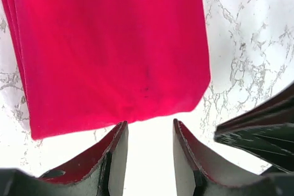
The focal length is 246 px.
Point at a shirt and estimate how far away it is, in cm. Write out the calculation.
Pixel: (104, 39)
Opposite edges: (12, 42), (205, 27)
Apparent size = sqrt((205 - 12)**2 + (42 - 27)**2) = 194 px
True size ~ 20.9 cm
Depth = focal length * true size / apparent size = 246 * 20.9 / 194 = 26.5 cm
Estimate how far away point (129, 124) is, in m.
0.306
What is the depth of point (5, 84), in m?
0.243
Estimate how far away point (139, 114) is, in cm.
29.0
